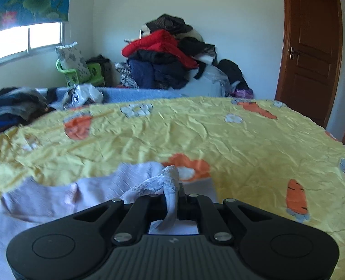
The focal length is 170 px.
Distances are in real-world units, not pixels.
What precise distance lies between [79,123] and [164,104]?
279 mm

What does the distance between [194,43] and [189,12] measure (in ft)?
1.993

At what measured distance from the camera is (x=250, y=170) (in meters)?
0.286

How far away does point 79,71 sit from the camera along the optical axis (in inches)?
65.44

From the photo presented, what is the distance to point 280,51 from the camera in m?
1.484

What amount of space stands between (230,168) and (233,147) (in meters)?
0.076

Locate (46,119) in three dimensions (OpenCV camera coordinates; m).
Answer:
(-0.436, -0.077, 0.469)

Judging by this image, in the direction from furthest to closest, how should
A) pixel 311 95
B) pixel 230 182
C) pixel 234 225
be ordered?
pixel 311 95, pixel 230 182, pixel 234 225

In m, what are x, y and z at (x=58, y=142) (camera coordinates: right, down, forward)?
(-0.267, 0.004, 0.333)

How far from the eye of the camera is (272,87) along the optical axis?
5.653ft

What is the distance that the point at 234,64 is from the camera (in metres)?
1.716

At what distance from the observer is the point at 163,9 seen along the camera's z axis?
1654 millimetres

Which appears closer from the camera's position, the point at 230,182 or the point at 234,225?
the point at 234,225

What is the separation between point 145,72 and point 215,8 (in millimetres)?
1220

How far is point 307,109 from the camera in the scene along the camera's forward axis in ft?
5.290

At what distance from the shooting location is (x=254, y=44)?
1.562 meters

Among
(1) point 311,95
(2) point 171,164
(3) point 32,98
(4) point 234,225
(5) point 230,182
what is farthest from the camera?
(1) point 311,95

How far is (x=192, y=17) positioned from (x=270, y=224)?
7.105 ft

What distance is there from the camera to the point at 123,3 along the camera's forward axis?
1.738 m

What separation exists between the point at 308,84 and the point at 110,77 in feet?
8.588

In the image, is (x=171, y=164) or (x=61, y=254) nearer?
(x=61, y=254)

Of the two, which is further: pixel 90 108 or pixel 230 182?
pixel 90 108

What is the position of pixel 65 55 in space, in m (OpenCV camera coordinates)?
(-1.225, -0.979, 1.489)
